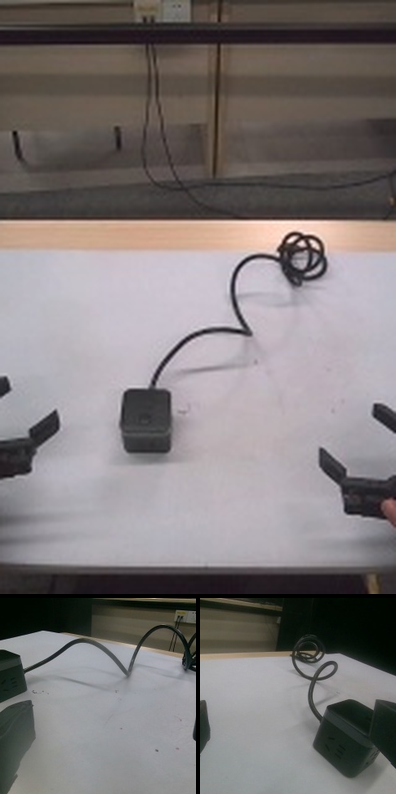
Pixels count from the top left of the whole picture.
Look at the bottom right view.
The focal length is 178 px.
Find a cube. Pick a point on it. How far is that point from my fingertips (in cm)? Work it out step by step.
Where the fingertips would meet: pixel (286, 707), depth: about 11.4 cm
Cube: pixel (344, 737), depth: about 18.1 cm
Forward = object depth - fingertip depth = 18.1 - 11.4 = 6.7 cm
Right of the fingertips: about 6.4 cm
Down from the fingertips: about 3.4 cm
Total distance = sqrt(forward^2 + right^2 + down^2) = sqrt(6.7^2 + 6.4^2 + 3.4^2) = 9.9 cm
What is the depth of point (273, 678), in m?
0.38
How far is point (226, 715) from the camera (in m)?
0.24
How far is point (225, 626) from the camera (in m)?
1.45
